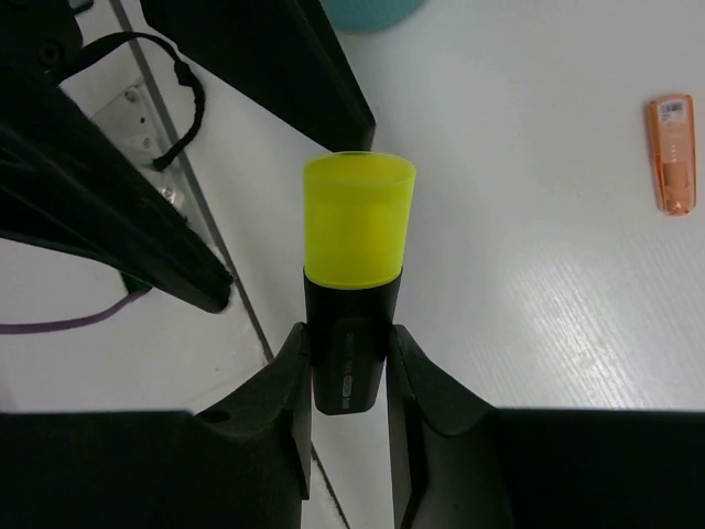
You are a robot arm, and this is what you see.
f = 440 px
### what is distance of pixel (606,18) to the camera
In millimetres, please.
roughly 323 mm

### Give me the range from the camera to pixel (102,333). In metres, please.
roughly 0.481 m

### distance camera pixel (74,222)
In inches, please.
roughly 3.2 in

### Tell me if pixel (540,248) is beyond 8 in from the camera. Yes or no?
yes

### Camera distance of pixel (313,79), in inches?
roughly 4.0 in

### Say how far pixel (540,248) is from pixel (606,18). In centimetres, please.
roughly 17.9 cm

